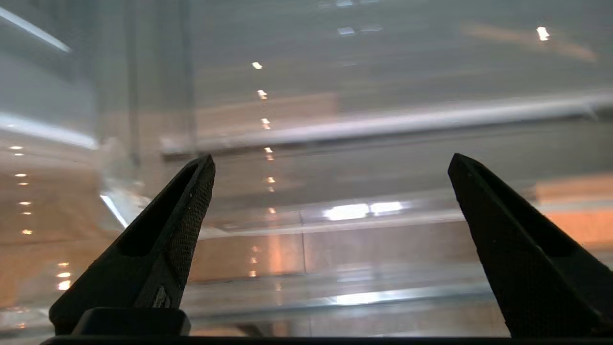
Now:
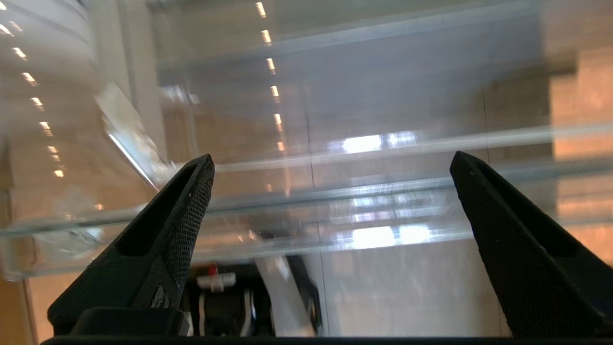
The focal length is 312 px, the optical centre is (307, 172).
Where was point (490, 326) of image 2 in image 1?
out of view
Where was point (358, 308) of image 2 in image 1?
out of view
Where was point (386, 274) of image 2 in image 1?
out of view
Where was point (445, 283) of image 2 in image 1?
out of view
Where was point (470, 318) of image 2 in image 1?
out of view
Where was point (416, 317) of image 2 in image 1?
out of view
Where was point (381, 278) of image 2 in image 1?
out of view
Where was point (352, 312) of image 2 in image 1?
out of view
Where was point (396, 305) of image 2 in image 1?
out of view
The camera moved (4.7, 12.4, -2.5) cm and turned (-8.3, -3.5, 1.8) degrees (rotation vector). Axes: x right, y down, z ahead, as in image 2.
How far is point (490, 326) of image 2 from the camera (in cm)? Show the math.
In image 1: out of view, so can't triangulate
Estimated depth ≈ 109.3 cm
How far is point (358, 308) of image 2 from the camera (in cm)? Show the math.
In image 1: out of view, so can't triangulate
Estimated depth ≈ 115.3 cm
